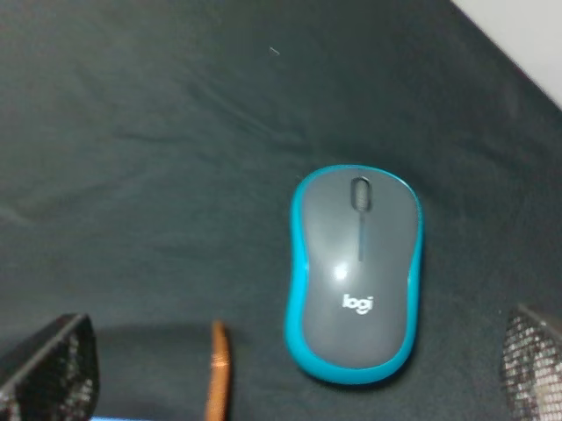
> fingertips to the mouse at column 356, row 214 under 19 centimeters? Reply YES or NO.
YES
